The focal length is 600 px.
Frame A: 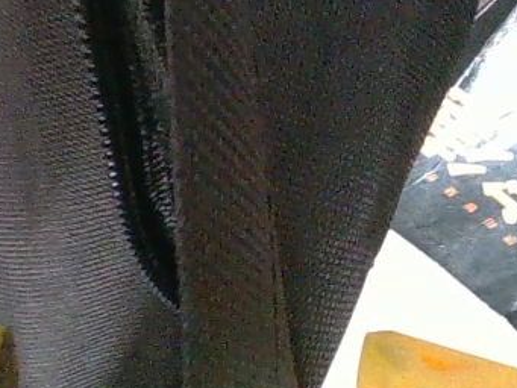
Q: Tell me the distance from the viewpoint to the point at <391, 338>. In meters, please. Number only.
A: 0.090
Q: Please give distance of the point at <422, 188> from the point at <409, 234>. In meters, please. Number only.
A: 0.022
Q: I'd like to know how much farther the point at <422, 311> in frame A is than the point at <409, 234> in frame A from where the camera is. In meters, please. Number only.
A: 0.041
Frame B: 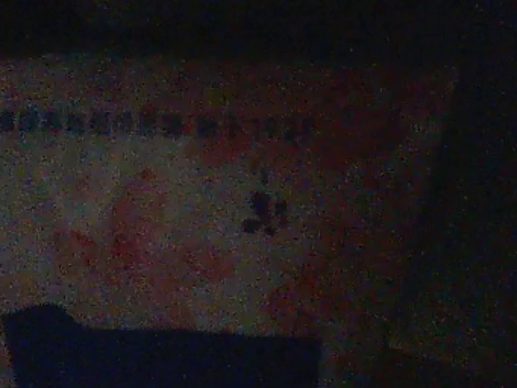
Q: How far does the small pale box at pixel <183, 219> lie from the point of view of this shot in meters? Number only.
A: 0.053
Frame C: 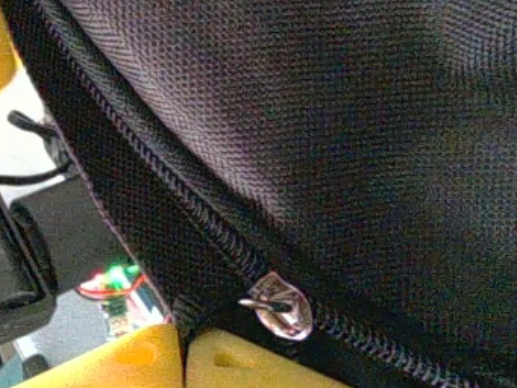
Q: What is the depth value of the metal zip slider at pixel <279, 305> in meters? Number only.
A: 0.103
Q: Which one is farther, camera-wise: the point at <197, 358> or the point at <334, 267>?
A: point at <334, 267>
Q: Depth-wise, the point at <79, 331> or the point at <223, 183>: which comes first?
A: point at <223, 183>
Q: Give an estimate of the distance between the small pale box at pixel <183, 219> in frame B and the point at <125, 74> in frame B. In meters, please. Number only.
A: 0.014
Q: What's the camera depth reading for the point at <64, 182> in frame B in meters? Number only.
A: 0.052
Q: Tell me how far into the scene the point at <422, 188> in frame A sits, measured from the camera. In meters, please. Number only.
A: 0.201
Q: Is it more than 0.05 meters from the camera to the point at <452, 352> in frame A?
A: Yes
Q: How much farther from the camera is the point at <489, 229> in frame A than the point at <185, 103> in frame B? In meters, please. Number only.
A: 0.150
